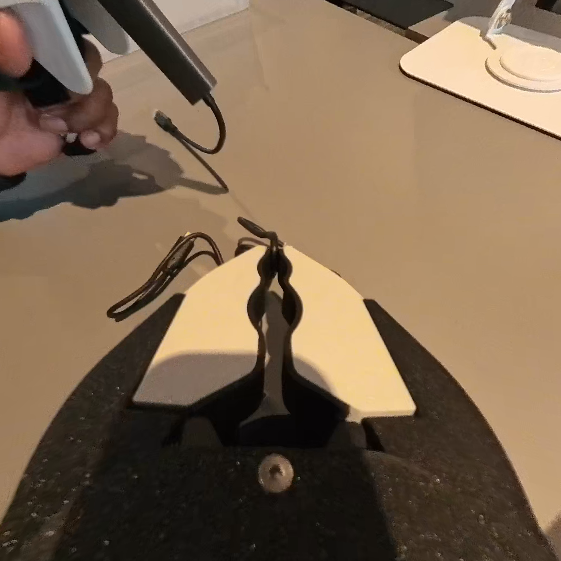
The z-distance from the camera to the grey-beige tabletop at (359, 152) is 26 cm.
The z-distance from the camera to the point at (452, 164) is 25 cm.
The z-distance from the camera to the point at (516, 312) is 19 cm.
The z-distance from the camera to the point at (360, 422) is 6 cm.
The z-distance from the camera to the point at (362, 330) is 9 cm.
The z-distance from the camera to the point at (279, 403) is 17 cm.
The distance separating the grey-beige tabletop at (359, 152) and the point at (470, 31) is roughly 26 cm.
